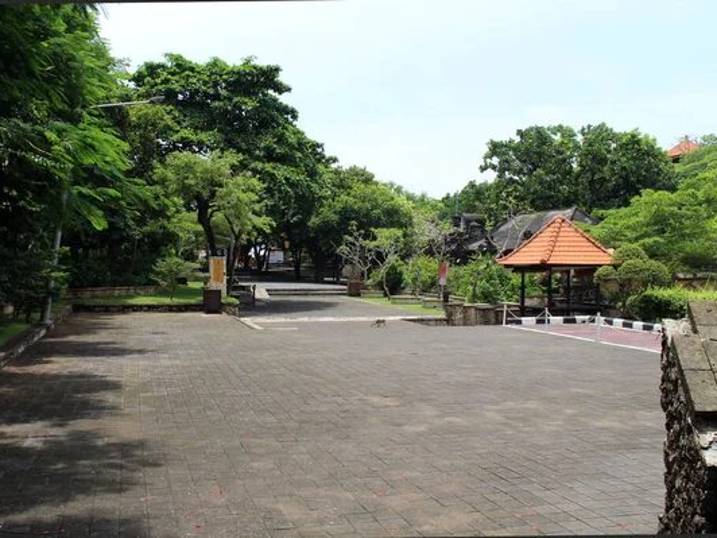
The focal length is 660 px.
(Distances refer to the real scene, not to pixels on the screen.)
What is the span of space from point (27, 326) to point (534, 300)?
17.7 metres

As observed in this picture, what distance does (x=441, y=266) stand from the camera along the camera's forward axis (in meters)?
25.1

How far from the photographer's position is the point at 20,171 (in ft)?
21.0

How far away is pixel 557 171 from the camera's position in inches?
1505

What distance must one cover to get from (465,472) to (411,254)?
31.3 m

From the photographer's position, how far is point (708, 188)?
24.5 metres

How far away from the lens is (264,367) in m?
10.9

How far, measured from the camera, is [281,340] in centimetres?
1494

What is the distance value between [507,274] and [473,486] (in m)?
22.2

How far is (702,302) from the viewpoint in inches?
139

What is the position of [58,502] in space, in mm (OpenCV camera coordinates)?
(-2006, 1560, 4378)

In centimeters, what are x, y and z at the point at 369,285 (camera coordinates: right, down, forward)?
(63, 89, 3613)

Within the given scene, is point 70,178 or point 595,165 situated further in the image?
point 595,165

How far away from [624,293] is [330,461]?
1705 centimetres

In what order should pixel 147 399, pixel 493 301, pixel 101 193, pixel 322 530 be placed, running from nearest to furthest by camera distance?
pixel 322 530, pixel 147 399, pixel 101 193, pixel 493 301

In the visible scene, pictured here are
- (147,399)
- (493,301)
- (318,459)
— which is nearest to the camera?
(318,459)

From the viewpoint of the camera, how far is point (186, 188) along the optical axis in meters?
23.9

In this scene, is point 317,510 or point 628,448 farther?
point 628,448

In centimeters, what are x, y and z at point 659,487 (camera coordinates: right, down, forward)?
(227, 164, 496)

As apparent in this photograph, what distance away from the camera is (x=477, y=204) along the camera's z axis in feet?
153

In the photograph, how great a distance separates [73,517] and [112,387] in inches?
192

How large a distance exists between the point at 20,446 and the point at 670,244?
21715 millimetres

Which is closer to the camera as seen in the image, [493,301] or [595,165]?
[493,301]
